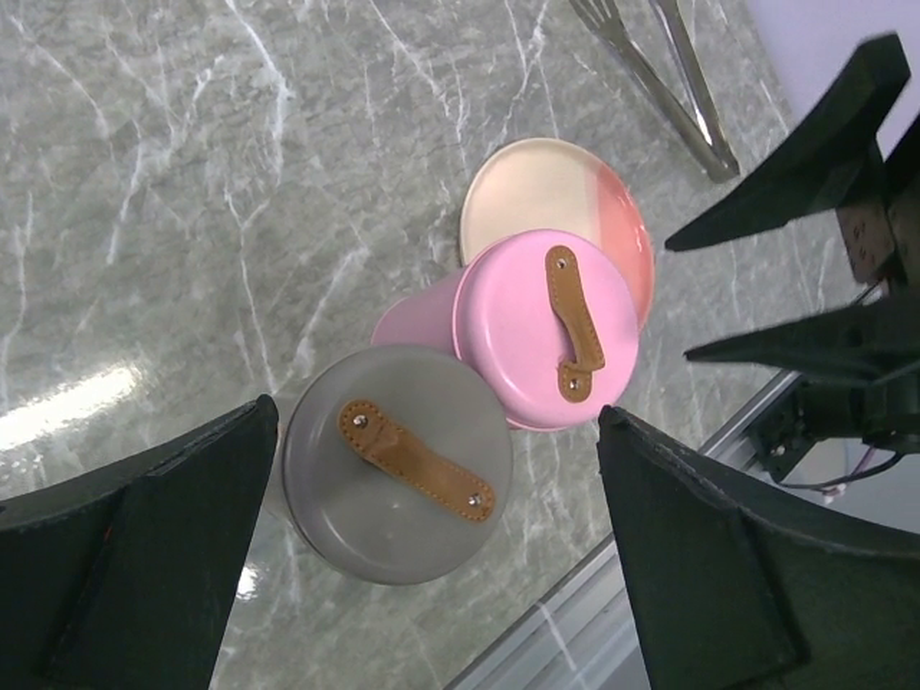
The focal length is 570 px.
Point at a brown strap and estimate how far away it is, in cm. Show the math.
Position in the image: (378, 439)
Opposite edges: (402, 481), (426, 447)
Span in pixels = sqrt((426 - 402)**2 + (481 - 447)**2) = 42 px
Real span ~ 1.7 cm
Distance from the camera = focal length * real span / span in pixels = 570 * 1.7 / 42 = 23.1 cm
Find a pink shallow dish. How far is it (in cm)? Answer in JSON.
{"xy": [541, 183], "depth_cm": 50.0}
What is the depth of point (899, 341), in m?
0.189
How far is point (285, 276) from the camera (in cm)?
39.4
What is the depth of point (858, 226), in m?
0.242
